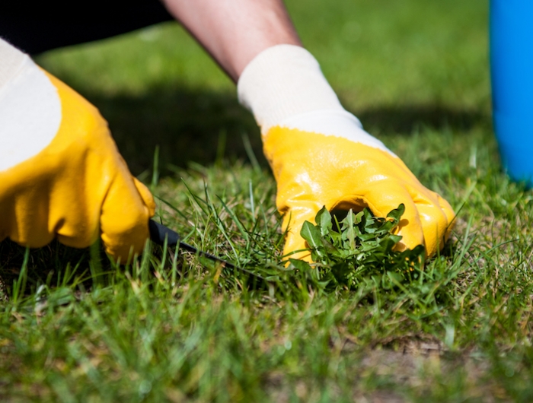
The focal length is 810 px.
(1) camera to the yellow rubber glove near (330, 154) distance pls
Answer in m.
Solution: 0.599 metres
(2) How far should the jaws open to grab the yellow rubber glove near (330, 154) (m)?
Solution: 0.089 metres
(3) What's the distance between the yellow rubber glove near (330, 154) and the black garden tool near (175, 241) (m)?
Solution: 0.135 metres
